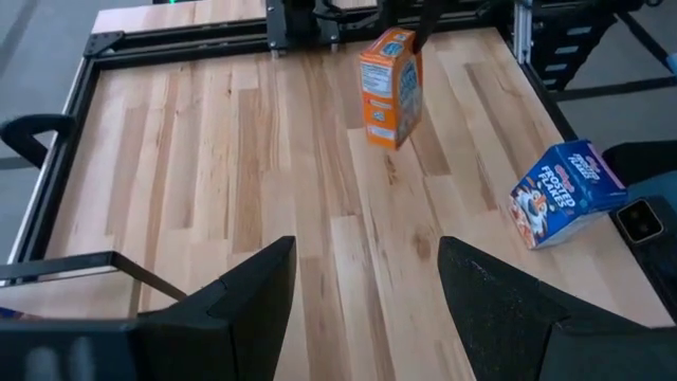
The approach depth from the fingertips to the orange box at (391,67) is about 26.3 cm.
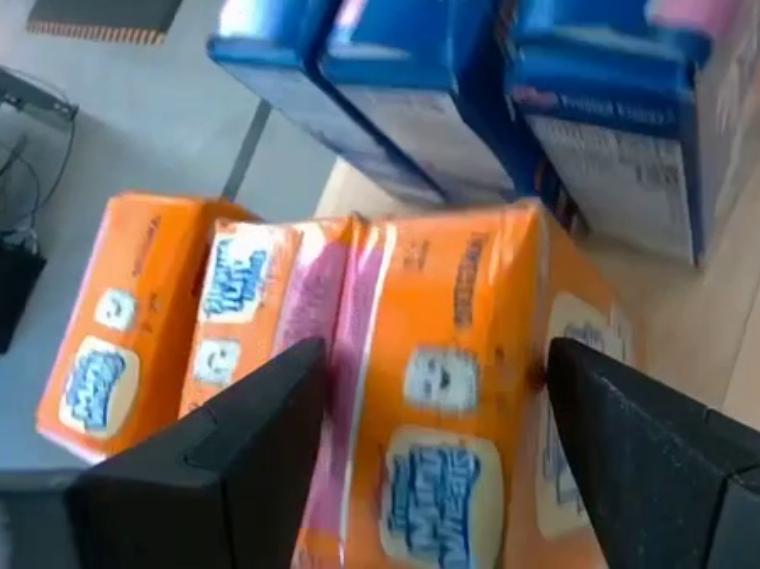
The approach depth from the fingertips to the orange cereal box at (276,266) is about 1.6 cm.
